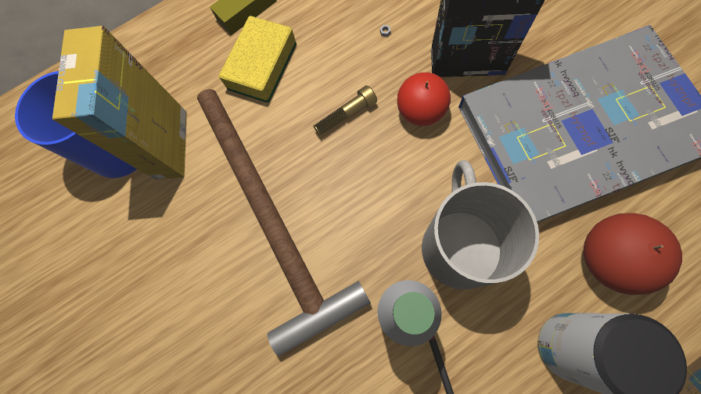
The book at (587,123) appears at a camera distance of 453 mm.
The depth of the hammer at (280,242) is 443 mm.
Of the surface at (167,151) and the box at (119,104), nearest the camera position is the box at (119,104).
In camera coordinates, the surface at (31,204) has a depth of 504 mm.
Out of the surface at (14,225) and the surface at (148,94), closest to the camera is the surface at (148,94).
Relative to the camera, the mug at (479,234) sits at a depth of 453 mm.
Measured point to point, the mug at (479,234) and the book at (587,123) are 173 mm apart.
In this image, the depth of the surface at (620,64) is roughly 469 mm.
